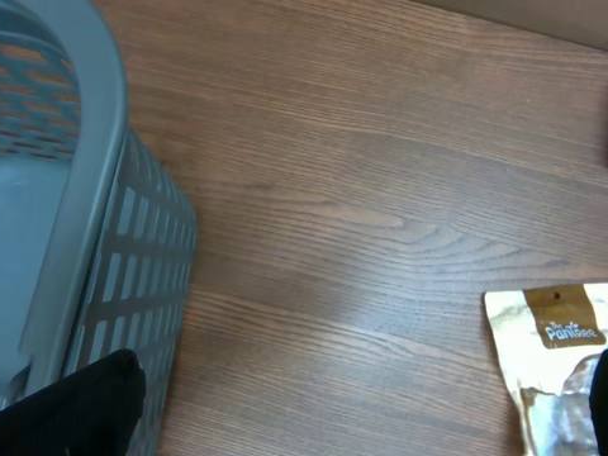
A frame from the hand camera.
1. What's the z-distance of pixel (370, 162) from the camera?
about 44.8cm
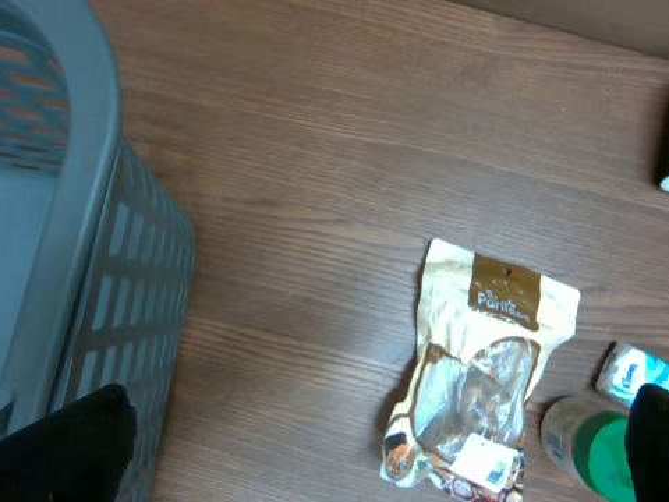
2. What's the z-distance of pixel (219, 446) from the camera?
about 41.6cm
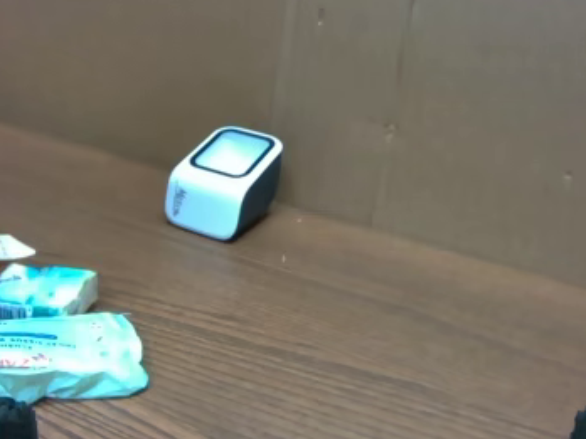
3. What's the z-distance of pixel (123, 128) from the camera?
about 78.7cm
